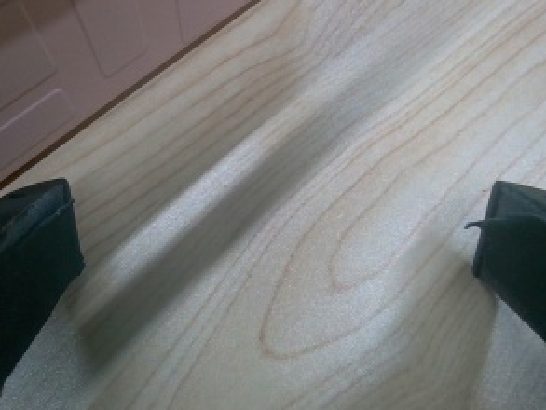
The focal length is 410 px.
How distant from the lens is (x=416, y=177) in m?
0.107

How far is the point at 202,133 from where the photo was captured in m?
0.108

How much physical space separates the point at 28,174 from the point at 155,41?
47 millimetres

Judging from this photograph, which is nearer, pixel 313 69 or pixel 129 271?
pixel 129 271

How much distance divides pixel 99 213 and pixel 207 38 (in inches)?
2.42

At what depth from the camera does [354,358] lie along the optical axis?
0.293ft

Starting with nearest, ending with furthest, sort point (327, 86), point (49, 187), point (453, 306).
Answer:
1. point (49, 187)
2. point (453, 306)
3. point (327, 86)

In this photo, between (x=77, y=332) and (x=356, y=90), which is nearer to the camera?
(x=77, y=332)

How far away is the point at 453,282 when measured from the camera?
3.84 inches

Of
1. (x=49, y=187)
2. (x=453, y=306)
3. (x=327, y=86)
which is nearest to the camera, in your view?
(x=49, y=187)

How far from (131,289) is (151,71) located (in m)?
0.062

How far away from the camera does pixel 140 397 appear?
8.3 centimetres

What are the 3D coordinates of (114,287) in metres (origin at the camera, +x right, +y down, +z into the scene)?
(-0.037, 0.019, 0.091)

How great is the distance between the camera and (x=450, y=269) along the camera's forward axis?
0.099 meters

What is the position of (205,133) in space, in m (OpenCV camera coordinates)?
(-0.018, -0.019, 0.108)

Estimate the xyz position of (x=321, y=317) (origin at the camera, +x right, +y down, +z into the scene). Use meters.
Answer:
(0.011, 0.025, 0.092)

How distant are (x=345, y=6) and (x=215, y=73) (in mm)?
48

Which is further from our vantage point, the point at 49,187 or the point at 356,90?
the point at 356,90

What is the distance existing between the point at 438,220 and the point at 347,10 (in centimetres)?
7.2

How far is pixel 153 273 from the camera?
0.093 m

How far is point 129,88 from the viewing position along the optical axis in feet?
0.364

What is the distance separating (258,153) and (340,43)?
45mm

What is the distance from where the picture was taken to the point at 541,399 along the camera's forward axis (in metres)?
0.089
